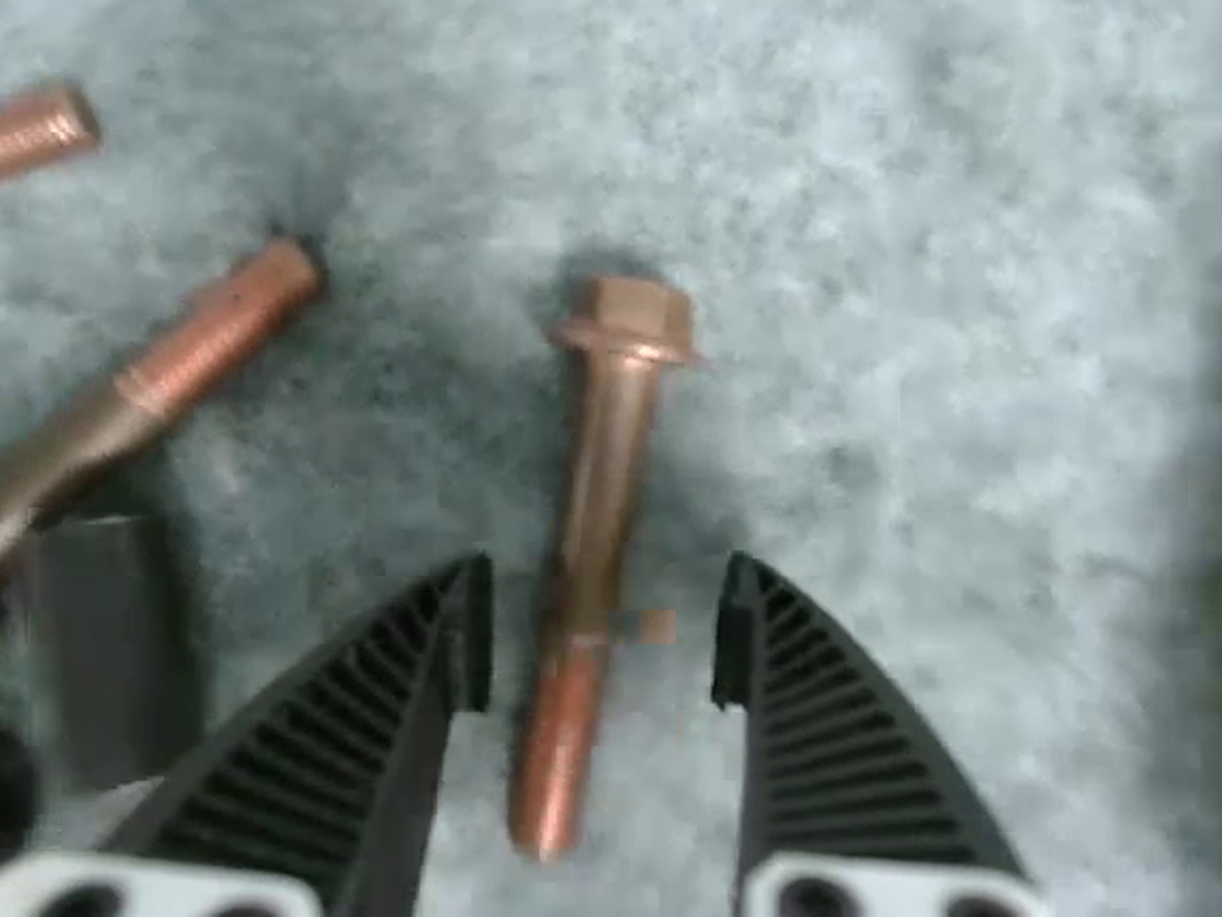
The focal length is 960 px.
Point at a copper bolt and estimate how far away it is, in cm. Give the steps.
Location: (604, 515)
Endpoints: (510, 798), (642, 277)
Span in the image = √((642 - 510)² + (798 - 277)²) = 537 px
Actual span ≈ 6.9 cm
Distance from the camera = focal length × actual span / span in the image = 960 × 6.9 / 537 = 12.3 cm
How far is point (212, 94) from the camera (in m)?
0.133
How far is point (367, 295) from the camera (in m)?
0.130
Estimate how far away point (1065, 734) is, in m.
0.120
